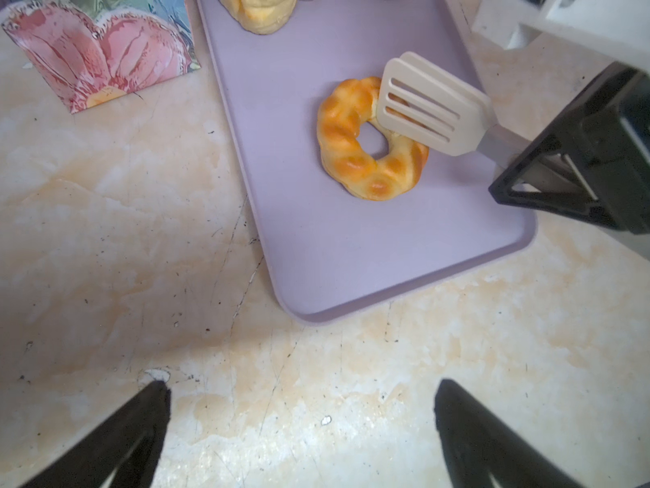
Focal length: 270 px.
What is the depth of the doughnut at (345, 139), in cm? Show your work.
True size: about 10.1 cm
Edge pixels: (331, 93), (401, 194)
Apparent size = sqrt((401 - 331)^2 + (194 - 93)^2) = 123 px
Distance = focal length * true size / apparent size = 270 * 10.1 / 123 = 22.2 cm
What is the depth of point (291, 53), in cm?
26.4
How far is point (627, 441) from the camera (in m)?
0.255
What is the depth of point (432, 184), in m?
0.266
